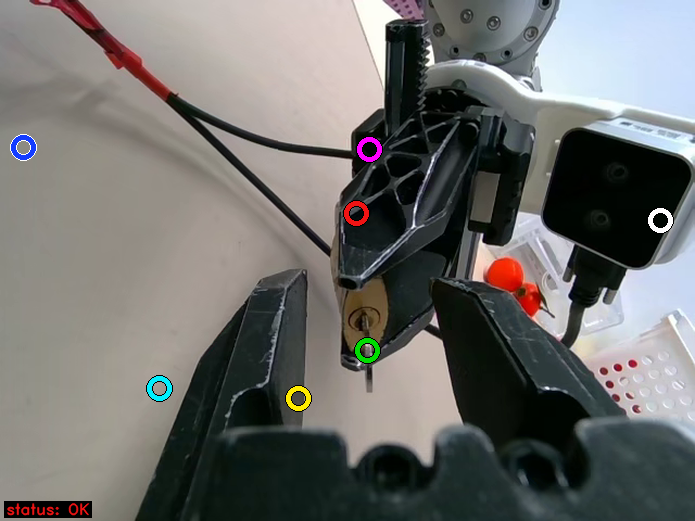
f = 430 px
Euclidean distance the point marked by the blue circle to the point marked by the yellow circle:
17 centimetres
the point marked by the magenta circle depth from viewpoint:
16 centimetres
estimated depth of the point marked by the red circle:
11 centimetres
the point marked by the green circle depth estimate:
11 centimetres
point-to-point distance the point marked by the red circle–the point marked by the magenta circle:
7 centimetres
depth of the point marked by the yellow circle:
8 centimetres
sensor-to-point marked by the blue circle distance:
18 centimetres
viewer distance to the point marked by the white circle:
13 centimetres
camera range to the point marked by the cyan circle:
17 centimetres
